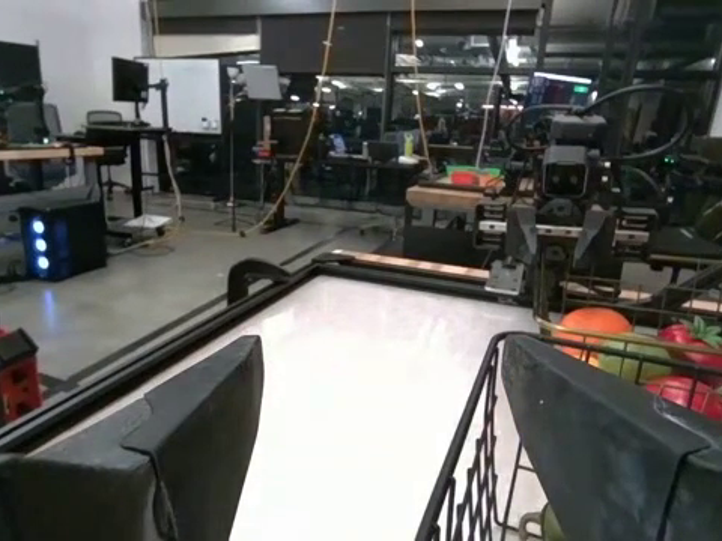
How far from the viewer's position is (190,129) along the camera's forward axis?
174.01 inches

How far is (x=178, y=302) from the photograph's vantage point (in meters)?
2.833

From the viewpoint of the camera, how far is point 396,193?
4735 mm

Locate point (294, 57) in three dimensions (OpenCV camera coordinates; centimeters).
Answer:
(-57.9, -182.5, 415.4)

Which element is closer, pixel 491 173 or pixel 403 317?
pixel 403 317

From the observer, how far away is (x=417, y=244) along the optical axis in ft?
6.723

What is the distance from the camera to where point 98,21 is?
4128 mm

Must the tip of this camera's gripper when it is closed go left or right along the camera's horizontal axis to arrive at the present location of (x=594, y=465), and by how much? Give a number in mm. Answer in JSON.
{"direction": "right", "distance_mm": 31}

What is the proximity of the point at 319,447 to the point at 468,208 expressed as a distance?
181.9 centimetres

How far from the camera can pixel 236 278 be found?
73.2cm

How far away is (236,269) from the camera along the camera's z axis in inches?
28.79

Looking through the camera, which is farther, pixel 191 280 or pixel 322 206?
pixel 322 206

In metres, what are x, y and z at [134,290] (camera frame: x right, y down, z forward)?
(-1.419, 0.127, 2.974)

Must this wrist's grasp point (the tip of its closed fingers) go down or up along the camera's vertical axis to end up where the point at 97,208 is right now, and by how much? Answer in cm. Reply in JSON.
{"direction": "up", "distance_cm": 44.5}

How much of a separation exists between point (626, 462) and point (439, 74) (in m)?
4.353

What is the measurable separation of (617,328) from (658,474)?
0.483 m

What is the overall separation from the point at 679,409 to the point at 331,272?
76.3 centimetres

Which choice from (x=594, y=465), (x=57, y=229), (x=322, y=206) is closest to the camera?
(x=594, y=465)

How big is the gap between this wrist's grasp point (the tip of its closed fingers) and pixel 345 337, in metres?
0.488

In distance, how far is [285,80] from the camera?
416.1cm

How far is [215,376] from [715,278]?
0.745 m

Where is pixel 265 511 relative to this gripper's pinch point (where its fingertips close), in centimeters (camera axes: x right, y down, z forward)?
(-6.9, 14.0, 20.7)

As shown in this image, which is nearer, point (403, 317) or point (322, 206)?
point (403, 317)

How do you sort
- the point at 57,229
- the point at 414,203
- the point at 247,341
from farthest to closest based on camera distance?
the point at 57,229 → the point at 414,203 → the point at 247,341

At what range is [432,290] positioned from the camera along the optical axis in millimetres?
779

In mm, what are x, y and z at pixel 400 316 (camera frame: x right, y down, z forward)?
(53, 63, 669)

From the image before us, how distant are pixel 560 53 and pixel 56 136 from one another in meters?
3.836
